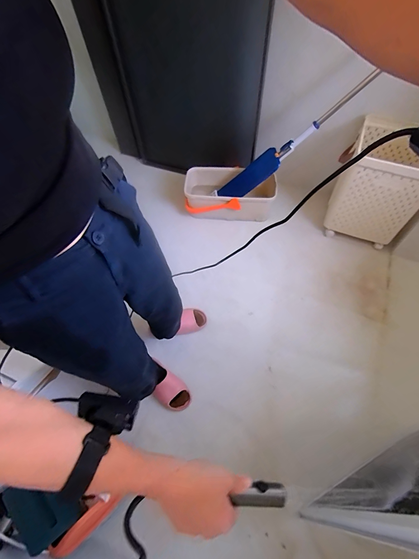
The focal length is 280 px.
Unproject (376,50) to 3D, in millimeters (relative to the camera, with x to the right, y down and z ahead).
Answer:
(106, -145, 179)

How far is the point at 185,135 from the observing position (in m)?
1.51

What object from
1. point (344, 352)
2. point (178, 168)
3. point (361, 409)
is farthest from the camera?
point (178, 168)

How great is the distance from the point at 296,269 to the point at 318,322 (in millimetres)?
283

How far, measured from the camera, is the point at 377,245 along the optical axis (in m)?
1.39

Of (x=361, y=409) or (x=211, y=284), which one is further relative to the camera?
(x=211, y=284)

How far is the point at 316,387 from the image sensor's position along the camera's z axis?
43.61 inches

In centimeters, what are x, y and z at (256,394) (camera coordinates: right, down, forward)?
(18.8, 45.9, 111.8)

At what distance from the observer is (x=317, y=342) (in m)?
1.23

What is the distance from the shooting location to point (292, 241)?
4.731 feet

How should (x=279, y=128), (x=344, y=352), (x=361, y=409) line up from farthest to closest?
(x=279, y=128)
(x=344, y=352)
(x=361, y=409)

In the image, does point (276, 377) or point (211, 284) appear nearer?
point (276, 377)

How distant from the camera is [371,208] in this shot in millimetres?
1240

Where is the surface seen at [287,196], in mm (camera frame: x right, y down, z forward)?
(411, -438, 1487)

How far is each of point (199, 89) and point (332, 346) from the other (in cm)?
135.1

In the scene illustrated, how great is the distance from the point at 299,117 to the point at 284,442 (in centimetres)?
132.1

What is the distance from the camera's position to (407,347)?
1277mm

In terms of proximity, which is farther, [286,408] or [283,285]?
[283,285]

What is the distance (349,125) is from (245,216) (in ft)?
2.09

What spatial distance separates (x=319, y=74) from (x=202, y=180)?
2.348ft

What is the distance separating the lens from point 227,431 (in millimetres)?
1073

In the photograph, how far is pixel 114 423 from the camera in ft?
1.06

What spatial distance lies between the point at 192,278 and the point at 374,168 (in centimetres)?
87.3
